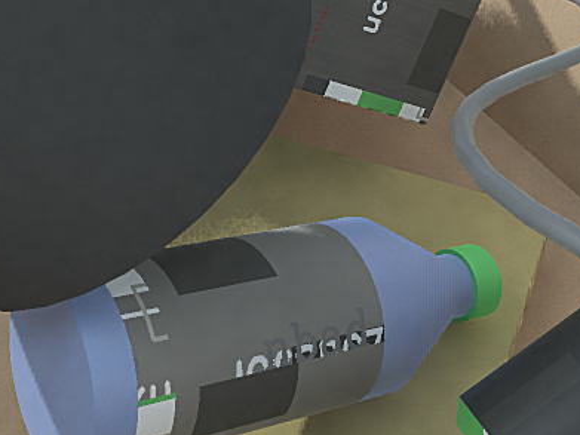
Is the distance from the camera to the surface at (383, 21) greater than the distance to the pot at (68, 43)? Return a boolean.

true

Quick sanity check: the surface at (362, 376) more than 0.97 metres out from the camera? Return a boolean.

false

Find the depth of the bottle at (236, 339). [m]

0.384 metres

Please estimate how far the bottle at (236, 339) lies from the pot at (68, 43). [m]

0.136 metres

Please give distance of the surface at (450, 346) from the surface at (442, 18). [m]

0.146 metres

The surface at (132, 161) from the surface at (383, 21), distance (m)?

0.225 metres

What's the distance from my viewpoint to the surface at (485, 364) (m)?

0.481 metres

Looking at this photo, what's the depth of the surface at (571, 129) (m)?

0.579 metres

